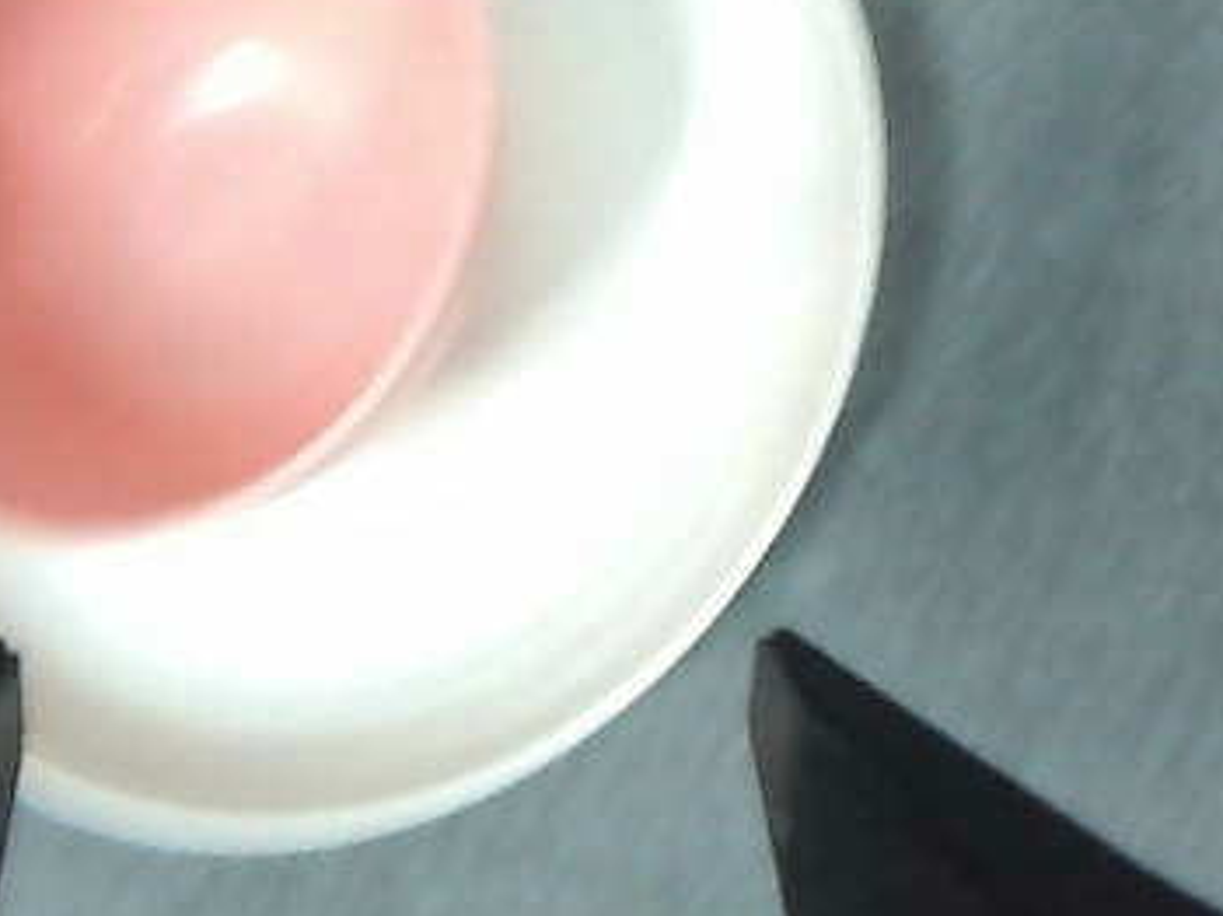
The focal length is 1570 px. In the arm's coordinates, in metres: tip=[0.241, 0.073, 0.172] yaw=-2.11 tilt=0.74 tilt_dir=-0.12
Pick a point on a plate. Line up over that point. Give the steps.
Plate: at (669, 249)
Where the gripper would land: (698, 744)
Gap right in the picture ≈ 0.001 m
Gap up in the picture ≈ 0.080 m
Picture right, in the arm's axes = (cos(yaw), sin(yaw)) = (cos(-2.11), sin(-2.11)) = (-0.513, -0.858)
Picture up, in the arm's axes = (-sin(yaw), cos(yaw)) = (0.858, -0.513)
Move = gap right × picture right + gap up × picture up = 0.001 × (-0.513, -0.858) + 0.080 × (0.858, -0.513) = (0.068, -0.042) m
New position = tip + move = (0.241, 0.073) + (0.068, -0.042) = (0.309, 0.031) m
Distance to move = √(0.068² + (-0.042)²) = 0.080 m
Lined up to begin with (within 0.02 m)? 0.080 ≥ 0.02, so no
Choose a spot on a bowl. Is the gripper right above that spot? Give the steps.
Bowl: at (152, 159)
Where the gripper would land: (698, 744)
Gap right in the picture ≈ -0.097 m
Gap up in the picture ≈ 0.108 m
Picture right, in the arm's axes = (cos(yaw), sin(yaw)) = (cos(-2.11), sin(-2.11)) = (-0.513, -0.858)
Picture up, in the arm's axes = (-sin(yaw), cos(yaw)) = (0.858, -0.513)
Move = gap right × picture right + gap up × picture up = -0.097 × (-0.513, -0.858) + 0.108 × (0.858, -0.513) = (0.142, 0.028) m
New position = tip + move = (0.241, 0.073) + (0.142, 0.028) = (0.383, 0.101) m
Distance to move = √(0.142² + 0.028²) = 0.145 m
Lined up (within 0.02 m)? 0.145 ≥ 0.02, so no
